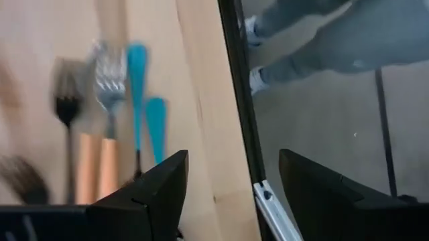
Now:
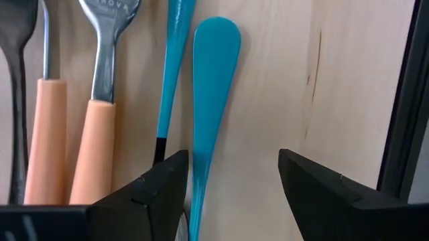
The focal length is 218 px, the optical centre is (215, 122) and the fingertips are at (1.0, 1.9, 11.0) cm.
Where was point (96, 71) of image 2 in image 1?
[105, 126]
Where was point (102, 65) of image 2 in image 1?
[108, 123]
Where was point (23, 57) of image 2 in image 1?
[72, 126]
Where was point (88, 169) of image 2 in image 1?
[106, 173]
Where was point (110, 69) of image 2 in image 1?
[111, 124]
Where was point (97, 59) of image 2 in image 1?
[106, 121]
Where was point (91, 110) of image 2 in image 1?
[104, 143]
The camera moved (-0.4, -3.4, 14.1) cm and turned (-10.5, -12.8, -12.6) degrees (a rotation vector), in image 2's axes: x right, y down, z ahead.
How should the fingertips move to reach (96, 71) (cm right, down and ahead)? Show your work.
In image 1: (105, 126)
Lens distortion: small
With the camera's turn undone = (105, 126) rotated by (10.5, 12.8, 12.6) degrees = (165, 69)
Disparity in x = 165 - 96 = 69 px
Pixels from centre = 165 - 215 = -50 px
Depth = (focal length * move right - pixels from centre * move ahead) / disparity = (218 * (-0.4) - (-50) * 14.1) / 69 = (-87.2 - (-705)) / 69 = 617.8 / 69 = 9.0 cm
Right of the camera = (x - centre x) * depth / focal length = (96 - 215) * 9.0 / 218 = -4.9 cm
Down from the camera = (y - centre y) * depth / focal length = (71 - 122) * 9.0 / 218 = -2.1 cm
From the fingertips = (right, down, depth) - fingertips = (-4.9, -2.1, 9.0) - (1.0, 1.9, 11.0) = (-5.9, -4.0, -2.0) cm
Between the fingers? no
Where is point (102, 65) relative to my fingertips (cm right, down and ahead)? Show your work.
In image 1: (108, 123)
Lens distortion: small
With the camera's turn undone = (108, 123) rotated by (10.5, 12.8, 12.6) degrees = (168, 67)
Disparity in x = 168 - 102 = 66 px
Pixels from centre = 168 - 215 = -47 px
Depth = (focal length * move right - pixels from centre * move ahead) / disparity = (218 * (-0.4) - (-47) * 14.1) / 66 = (-87.2 - (-662.7)) / 66 = 575.5 / 66 = 8.7 cm
Right of the camera = (x - centre x) * depth / focal length = (102 - 215) * 8.7 / 218 = -4.5 cm
Down from the camera = (y - centre y) * depth / focal length = (65 - 122) * 8.7 / 218 = -2.3 cm
From the fingertips = (right, down, depth) - fingertips = (-4.5, -2.3, 8.7) - (1.0, 1.9, 11.0) = (-5.5, -4.2, -2.3) cm
Between the fingers? no
